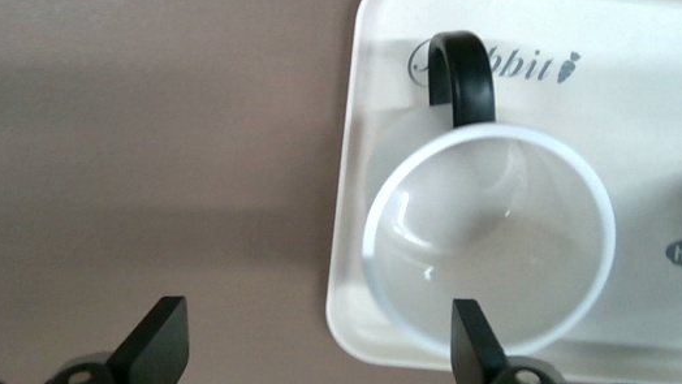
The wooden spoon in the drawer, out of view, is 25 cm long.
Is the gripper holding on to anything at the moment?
No, it's holding nothing
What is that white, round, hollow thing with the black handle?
A mug
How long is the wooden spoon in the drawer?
The wooden spoon is 25 cm long.
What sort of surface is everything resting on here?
A plain brownish surface
How far would the fingers have to move in a straight line to touch the tray at pixel (657, 82) (cm)?
About 21.7 centimetres
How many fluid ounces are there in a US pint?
16 fluid ounces
What's the lateral misalignment of the cup at pixel (490, 238) relative to the jaws (cm)?
8.6 centimetres to the right
